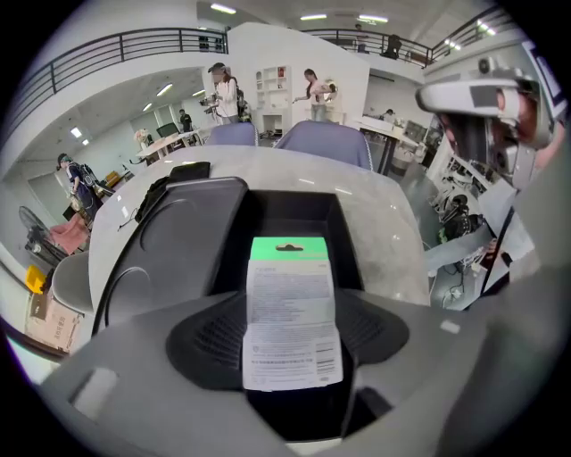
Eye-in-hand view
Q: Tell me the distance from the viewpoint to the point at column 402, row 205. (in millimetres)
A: The depth is 245 millimetres.
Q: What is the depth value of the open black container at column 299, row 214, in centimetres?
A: About 19.5 centimetres from the camera.
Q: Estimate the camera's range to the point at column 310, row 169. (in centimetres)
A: Maybe 33.4 centimetres.
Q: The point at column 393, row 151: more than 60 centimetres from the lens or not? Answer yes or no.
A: Yes
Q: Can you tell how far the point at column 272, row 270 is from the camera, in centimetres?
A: Depth: 9.9 centimetres.
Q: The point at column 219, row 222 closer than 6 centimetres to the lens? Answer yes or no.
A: No
